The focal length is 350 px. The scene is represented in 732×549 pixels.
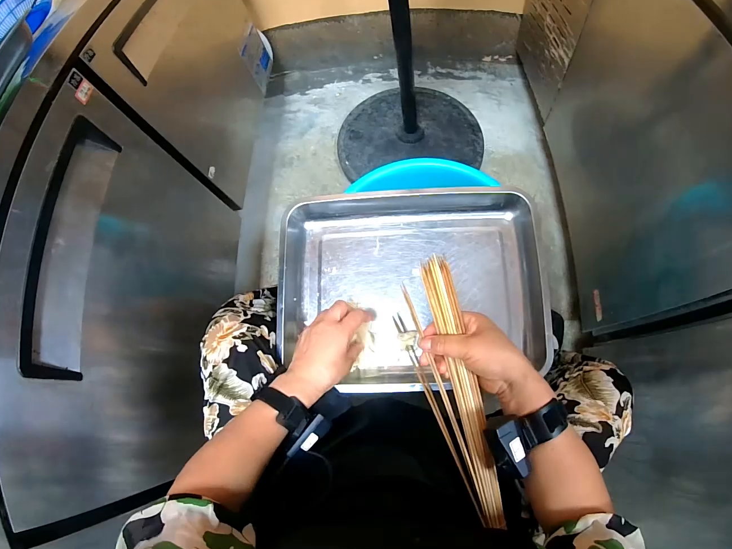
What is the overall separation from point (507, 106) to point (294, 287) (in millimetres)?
961

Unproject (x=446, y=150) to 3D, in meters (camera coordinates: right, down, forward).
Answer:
(0.221, -0.348, 0.904)

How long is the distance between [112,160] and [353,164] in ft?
2.196

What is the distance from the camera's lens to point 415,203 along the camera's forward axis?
54.2cm

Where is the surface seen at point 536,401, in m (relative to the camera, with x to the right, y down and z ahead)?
(0.172, 0.126, 0.302)

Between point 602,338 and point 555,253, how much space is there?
277 mm

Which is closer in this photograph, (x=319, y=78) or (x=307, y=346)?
(x=307, y=346)

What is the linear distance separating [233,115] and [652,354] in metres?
0.944

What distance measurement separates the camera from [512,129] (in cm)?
97.0

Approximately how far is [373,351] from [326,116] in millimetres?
850

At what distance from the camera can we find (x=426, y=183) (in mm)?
564

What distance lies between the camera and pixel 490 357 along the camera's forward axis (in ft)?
1.045

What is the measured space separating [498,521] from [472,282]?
0.343 meters

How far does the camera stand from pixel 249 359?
1.372 ft

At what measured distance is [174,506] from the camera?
0.218 meters

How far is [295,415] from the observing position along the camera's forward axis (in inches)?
13.94

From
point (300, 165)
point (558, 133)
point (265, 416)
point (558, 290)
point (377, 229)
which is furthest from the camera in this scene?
point (300, 165)

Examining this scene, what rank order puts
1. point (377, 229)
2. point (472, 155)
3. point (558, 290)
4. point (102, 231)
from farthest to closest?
1. point (472, 155)
2. point (558, 290)
3. point (377, 229)
4. point (102, 231)

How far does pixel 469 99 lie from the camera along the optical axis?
3.368 ft

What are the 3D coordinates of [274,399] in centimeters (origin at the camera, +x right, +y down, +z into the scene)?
(-10.3, 13.7, 36.1)

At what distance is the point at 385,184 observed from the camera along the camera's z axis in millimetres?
574

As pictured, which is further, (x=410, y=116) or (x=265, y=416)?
(x=410, y=116)
